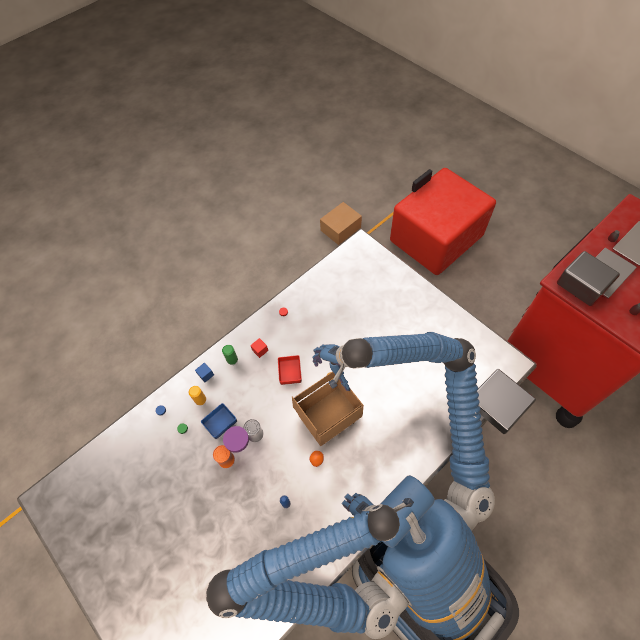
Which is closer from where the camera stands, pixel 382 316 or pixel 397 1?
pixel 382 316

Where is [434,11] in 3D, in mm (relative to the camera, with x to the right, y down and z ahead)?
(890, -2397, 3819)

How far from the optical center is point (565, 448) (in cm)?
260.9

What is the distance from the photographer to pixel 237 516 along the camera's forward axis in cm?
173.1

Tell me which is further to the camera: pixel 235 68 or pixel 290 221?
pixel 235 68

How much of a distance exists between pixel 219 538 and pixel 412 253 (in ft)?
7.005

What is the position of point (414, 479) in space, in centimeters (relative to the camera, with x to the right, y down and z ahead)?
(29.5, 49.8, 153.3)

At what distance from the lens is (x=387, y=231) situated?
3376 millimetres

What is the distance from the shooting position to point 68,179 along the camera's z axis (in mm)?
3742

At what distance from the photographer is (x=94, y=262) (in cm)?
334.1

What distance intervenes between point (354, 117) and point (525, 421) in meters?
2.671

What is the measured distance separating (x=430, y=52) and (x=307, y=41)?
3.804 ft

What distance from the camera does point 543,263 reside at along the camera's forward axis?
3.196 m

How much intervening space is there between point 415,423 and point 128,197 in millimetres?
2814

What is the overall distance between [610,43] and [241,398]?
3118mm

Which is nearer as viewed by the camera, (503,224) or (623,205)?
(623,205)

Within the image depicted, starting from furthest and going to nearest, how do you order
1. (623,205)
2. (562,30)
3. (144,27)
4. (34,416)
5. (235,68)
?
(144,27), (235,68), (562,30), (34,416), (623,205)

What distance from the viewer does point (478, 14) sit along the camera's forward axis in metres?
3.565

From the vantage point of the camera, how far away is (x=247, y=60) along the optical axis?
4.393 m

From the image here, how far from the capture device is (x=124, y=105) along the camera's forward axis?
4.150 meters

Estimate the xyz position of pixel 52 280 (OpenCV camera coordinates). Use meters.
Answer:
(-1.785, -0.264, 3.280)

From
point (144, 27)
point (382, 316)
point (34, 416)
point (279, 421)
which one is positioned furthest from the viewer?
point (144, 27)

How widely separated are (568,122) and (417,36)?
4.762 feet
